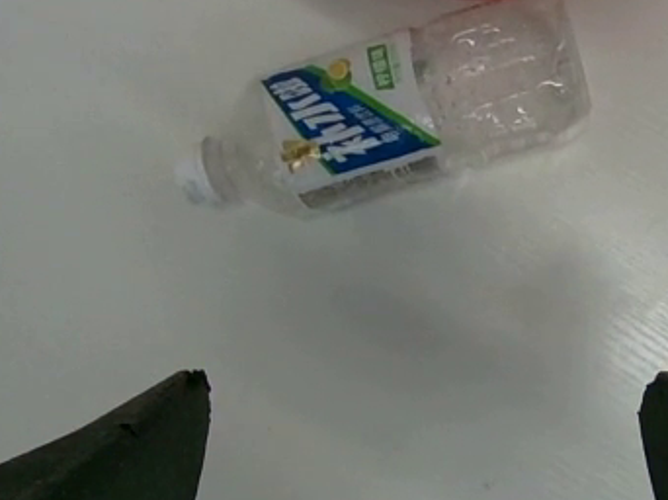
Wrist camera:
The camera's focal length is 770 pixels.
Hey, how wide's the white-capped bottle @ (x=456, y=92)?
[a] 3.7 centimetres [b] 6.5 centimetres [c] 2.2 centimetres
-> [b]
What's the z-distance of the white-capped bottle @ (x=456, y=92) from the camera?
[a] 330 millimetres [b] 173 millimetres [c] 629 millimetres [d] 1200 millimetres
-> [a]
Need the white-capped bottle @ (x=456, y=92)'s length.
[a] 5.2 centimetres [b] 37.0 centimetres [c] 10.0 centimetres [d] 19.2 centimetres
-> [d]
